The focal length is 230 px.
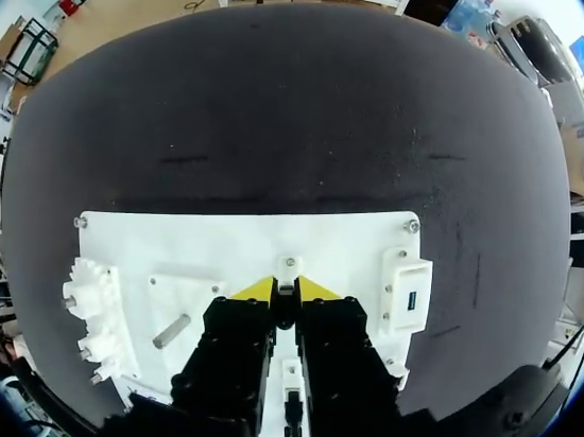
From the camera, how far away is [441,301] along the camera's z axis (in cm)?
15.5

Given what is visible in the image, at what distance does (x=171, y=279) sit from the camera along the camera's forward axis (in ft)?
0.450

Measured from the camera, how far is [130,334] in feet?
0.462

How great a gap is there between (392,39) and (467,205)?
178 millimetres

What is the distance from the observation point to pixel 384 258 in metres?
0.144

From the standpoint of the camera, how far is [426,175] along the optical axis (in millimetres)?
154

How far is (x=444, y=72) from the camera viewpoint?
0.155 metres

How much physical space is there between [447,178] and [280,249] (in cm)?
14.8

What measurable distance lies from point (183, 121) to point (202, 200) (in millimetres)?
68

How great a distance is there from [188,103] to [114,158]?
0.087 meters

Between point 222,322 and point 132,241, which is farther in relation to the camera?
point 132,241

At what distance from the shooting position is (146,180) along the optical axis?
15.1cm

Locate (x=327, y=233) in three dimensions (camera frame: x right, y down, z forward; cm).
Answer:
(2.3, 1.0, 14.5)

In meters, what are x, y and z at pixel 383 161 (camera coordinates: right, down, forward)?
(0.068, -0.041, 0.154)

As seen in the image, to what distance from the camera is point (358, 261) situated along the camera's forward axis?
0.145 meters

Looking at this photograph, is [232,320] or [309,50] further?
[309,50]
